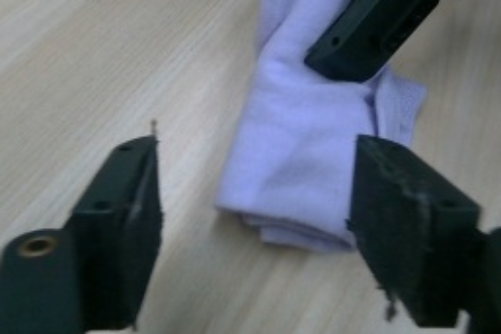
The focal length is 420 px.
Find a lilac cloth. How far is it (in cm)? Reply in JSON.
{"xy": [308, 112], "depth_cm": 13.3}
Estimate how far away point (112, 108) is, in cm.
15.1
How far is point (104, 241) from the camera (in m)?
0.07
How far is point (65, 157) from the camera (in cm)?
14.0
